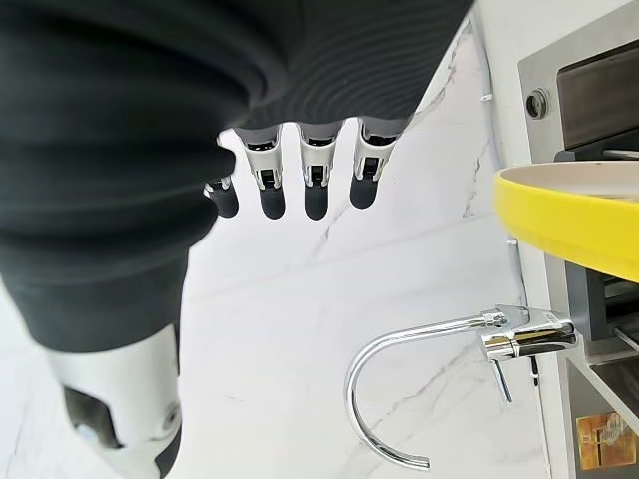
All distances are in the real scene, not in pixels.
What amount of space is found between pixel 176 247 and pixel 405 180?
1.517 ft

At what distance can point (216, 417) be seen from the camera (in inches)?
21.47

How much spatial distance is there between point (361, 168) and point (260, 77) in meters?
0.113

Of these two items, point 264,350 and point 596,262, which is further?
point 264,350

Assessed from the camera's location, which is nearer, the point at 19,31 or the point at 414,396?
the point at 19,31

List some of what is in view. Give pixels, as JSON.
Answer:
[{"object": "faucet", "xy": [516, 344]}]

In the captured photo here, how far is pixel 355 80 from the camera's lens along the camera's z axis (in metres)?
0.074

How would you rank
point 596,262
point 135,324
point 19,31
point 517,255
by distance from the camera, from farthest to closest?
point 517,255 > point 596,262 > point 135,324 > point 19,31

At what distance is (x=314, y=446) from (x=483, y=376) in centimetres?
30.7

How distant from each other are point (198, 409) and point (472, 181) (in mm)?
579

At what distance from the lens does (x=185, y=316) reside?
52.2 centimetres

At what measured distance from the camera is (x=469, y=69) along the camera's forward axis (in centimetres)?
44.8

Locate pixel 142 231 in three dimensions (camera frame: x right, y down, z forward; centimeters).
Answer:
(-2.7, -0.4, 5.4)

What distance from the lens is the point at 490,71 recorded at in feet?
1.428

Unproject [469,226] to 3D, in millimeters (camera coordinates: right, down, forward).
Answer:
(251, -44, 477)

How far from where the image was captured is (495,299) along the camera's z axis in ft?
1.601

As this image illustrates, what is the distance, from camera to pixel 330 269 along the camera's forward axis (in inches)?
19.31

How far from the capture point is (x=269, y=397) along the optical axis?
1.743ft
